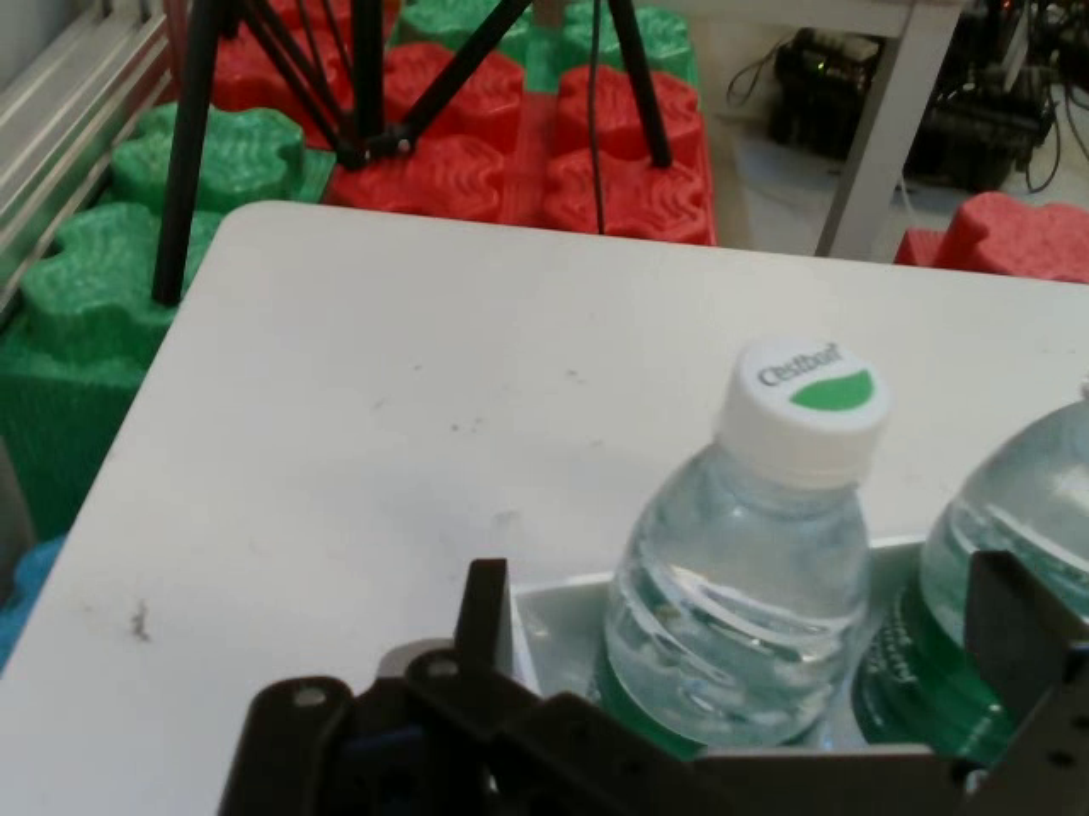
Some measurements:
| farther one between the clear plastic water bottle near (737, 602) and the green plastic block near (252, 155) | green plastic block |
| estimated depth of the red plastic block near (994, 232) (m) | 0.734 |
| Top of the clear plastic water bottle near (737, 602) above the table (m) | 0.190 |
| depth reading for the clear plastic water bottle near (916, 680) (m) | 0.295 |
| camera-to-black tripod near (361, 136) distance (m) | 0.712 |
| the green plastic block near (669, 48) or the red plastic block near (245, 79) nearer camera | red plastic block |
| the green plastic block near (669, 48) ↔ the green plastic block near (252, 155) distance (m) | 0.406 |
